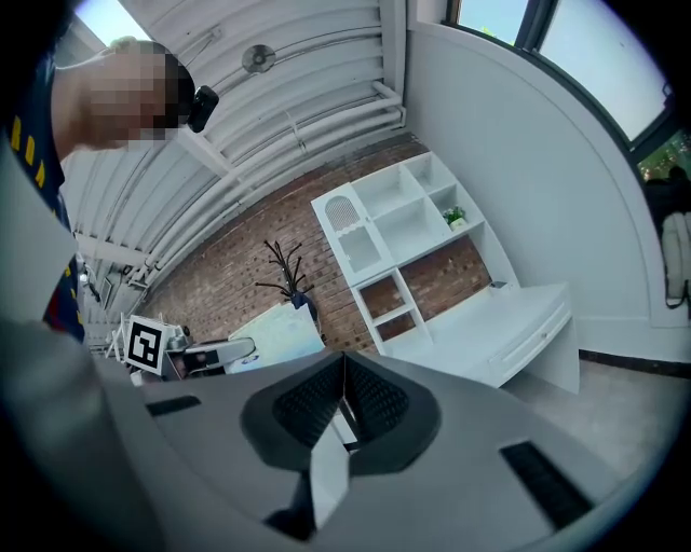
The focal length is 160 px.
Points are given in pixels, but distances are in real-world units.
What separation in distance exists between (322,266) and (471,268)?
122.9 centimetres

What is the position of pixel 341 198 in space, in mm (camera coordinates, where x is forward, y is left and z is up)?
(1041, 34, 503)

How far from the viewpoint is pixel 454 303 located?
1120 mm

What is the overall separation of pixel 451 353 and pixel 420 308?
1.345 ft

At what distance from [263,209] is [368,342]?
63.79 inches

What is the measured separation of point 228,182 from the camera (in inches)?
45.33

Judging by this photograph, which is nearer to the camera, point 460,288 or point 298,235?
point 460,288

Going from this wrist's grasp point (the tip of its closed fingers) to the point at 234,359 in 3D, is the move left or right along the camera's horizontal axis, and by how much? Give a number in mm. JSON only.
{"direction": "left", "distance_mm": 159}

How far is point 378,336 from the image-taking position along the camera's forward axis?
89.1cm

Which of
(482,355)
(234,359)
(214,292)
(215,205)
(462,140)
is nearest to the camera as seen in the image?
(234,359)

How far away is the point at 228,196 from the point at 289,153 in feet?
2.396

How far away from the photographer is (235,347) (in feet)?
0.670

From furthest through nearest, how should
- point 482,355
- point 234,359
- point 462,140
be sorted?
point 462,140
point 482,355
point 234,359

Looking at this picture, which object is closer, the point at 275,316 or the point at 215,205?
the point at 275,316

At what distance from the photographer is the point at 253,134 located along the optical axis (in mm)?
1165

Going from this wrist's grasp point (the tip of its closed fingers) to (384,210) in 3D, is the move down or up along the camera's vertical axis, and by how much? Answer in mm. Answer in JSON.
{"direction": "up", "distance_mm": 551}

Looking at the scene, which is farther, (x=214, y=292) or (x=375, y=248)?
(x=214, y=292)

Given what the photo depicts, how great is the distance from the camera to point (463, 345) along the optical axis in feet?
2.613

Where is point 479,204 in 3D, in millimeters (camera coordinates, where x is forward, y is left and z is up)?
(1089, -1121, 584)

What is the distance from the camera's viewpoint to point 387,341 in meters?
1.098

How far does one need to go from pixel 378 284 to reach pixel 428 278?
1.277 ft

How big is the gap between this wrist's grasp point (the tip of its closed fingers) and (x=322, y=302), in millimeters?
1205

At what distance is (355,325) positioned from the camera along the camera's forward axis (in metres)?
1.216

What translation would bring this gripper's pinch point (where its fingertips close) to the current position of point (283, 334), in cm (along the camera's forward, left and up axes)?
(11.2, 8.4, -3.6)

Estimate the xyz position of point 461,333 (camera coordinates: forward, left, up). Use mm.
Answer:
(873, -725, -382)

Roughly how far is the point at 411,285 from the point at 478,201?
934 millimetres

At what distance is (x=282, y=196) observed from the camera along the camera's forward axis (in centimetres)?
152.5
